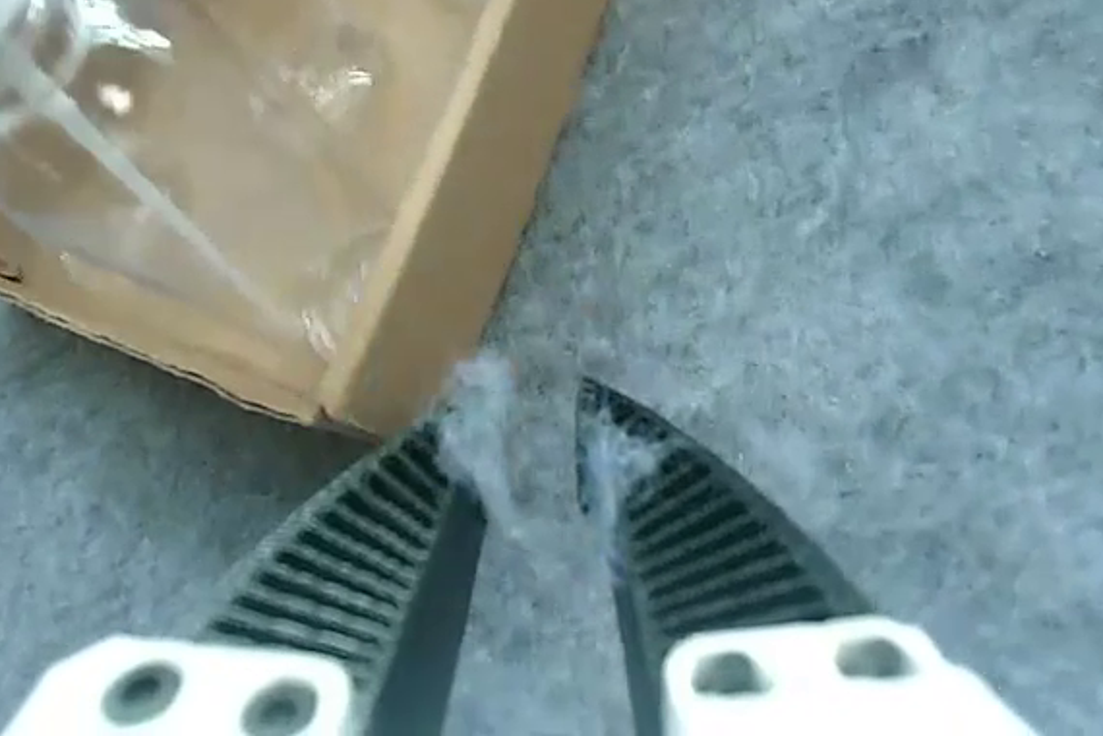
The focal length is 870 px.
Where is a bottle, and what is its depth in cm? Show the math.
Pixel: (128, 136)
Edge pixels: (37, 242), (181, 0)
Apparent size = √((181 − 37)² + (242 − 0)²) = 282 px
True size ≈ 8.0 cm
Depth = focal length × true size / apparent size = 870 × 8.0 / 282 = 24.7 cm
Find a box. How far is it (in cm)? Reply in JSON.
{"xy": [459, 144], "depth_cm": 15.8}
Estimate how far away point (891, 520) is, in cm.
14.8
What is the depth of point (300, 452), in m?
0.193
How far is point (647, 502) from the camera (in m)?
0.107
